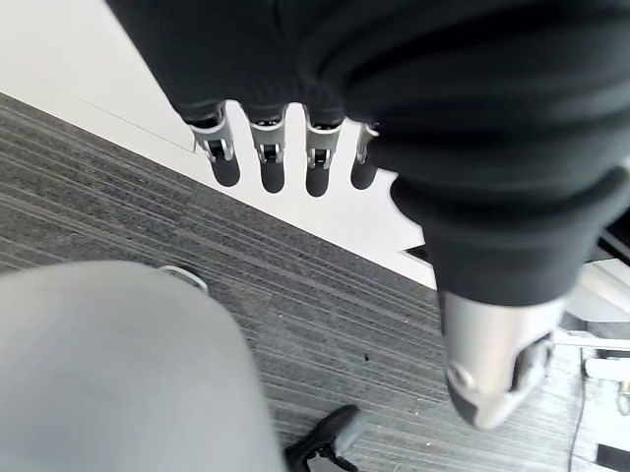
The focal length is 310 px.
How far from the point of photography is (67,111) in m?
0.502

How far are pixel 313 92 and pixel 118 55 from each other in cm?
43.6

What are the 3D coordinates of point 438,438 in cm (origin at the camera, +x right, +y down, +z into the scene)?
(26.9, 42.2, 70.0)

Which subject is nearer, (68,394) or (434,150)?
(434,150)

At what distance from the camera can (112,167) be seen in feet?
1.711

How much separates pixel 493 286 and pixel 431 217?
0.018m

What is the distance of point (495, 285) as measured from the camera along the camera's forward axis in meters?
0.060

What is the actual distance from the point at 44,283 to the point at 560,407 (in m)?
1.215

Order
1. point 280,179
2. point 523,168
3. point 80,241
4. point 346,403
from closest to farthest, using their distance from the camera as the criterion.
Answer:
point 523,168 → point 280,179 → point 80,241 → point 346,403

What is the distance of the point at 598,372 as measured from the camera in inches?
37.74

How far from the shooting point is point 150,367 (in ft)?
0.457

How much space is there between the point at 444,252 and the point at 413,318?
70.8 cm

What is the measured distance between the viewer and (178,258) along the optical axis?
0.539m

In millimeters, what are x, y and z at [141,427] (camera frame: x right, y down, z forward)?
(-69, 67, 118)

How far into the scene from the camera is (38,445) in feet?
0.319

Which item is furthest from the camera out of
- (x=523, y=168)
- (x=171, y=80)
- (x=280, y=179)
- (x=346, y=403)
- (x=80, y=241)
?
(x=346, y=403)

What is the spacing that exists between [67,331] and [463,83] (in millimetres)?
163

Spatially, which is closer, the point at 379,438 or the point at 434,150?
the point at 434,150

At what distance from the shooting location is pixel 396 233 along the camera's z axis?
56.3 cm

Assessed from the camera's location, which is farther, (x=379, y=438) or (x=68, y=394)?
(x=379, y=438)

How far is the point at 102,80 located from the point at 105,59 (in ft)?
0.159

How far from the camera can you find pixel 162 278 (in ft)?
0.632

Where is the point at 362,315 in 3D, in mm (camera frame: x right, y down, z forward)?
(92, 136, 670)
